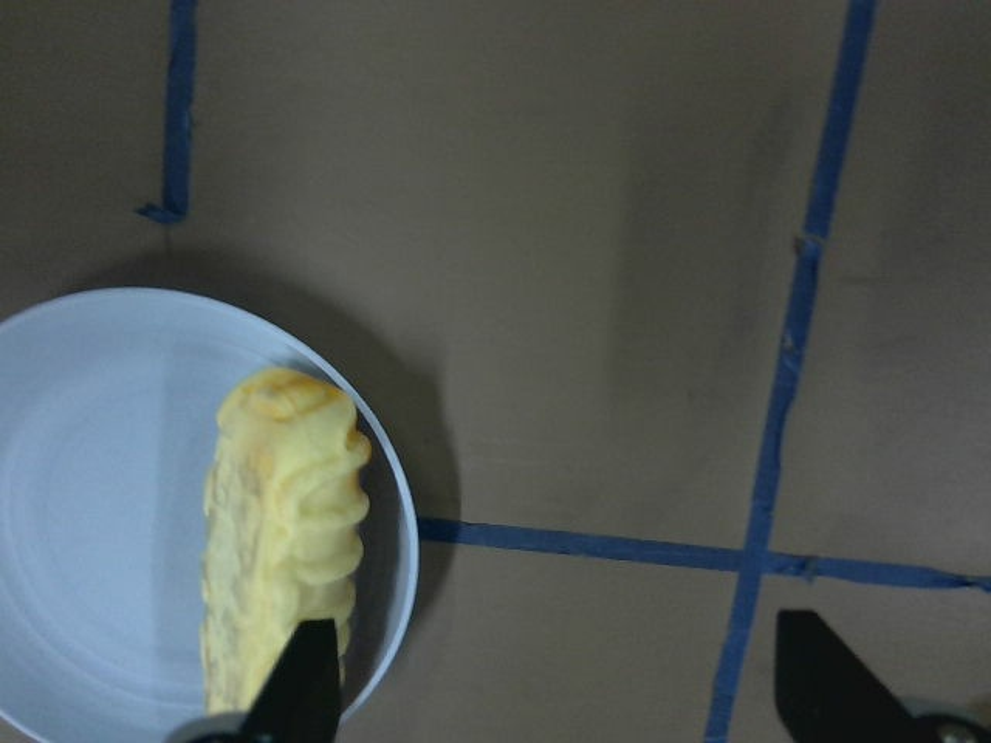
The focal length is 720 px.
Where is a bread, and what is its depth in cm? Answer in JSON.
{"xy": [284, 499], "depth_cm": 23.0}
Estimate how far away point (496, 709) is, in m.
0.31
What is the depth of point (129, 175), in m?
0.27
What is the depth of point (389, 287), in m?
0.28
